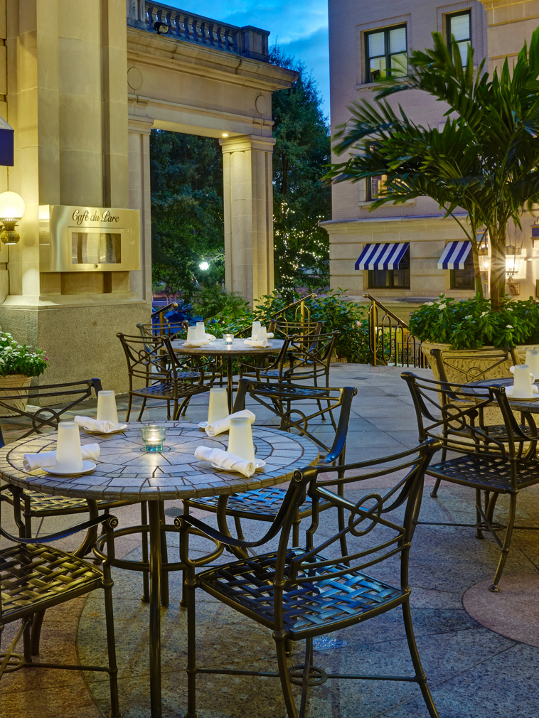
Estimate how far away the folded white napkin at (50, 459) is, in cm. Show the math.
Opposite edges: (23, 465), (99, 454)
True size ≈ 32.4 cm
Size in the image = √((99 − 23)² + (465 − 454)²) = 77 px
Focal length ≈ 810 px
Depth = focal length × true size ÷ size in the image = 810 × 32.4 ÷ 77 = 340.8 cm
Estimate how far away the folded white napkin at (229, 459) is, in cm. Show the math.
Opposite edges: (195, 451), (261, 468)
True size ≈ 27.4 cm
Size in the image = √((261 − 195)² + (468 − 451)²) = 68 px
Depth = focal length × true size ÷ size in the image = 810 × 27.4 ÷ 68 = 326.4 cm
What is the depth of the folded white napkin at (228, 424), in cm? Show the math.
Opposite edges: (204, 431), (255, 415)
True size ≈ 25.6 cm
Size in the image = √((255 − 204)² + (431 − 415)²) = 53 px
Depth = focal length × true size ÷ size in the image = 810 × 25.6 ÷ 53 = 391.2 cm
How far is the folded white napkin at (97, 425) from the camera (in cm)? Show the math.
Opposite edges: (73, 419), (126, 428)
True size ≈ 27.1 cm
Size in the image = √((126 − 73)² + (428 − 419)²) = 54 px
Depth = focal length × true size ÷ size in the image = 810 × 27.1 ÷ 54 = 406.5 cm
